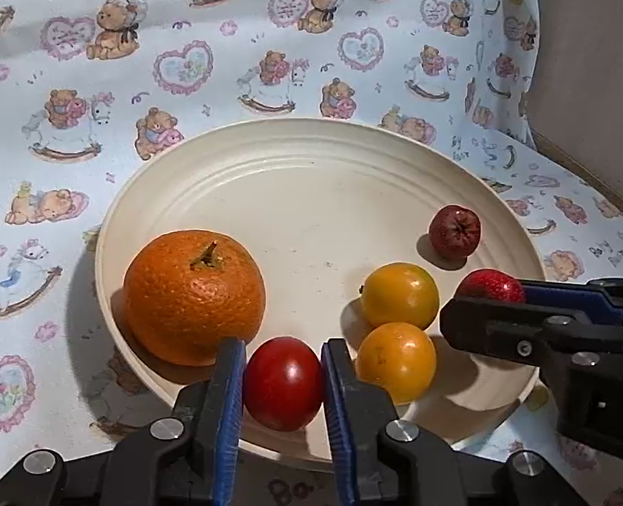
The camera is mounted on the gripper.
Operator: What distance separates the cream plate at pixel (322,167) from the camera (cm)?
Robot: 23.8 cm
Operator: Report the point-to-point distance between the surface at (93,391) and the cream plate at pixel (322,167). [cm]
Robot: 16.7 cm
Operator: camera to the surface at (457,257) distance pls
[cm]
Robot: 19.6 cm
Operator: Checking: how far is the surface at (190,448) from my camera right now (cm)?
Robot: 7.1 cm
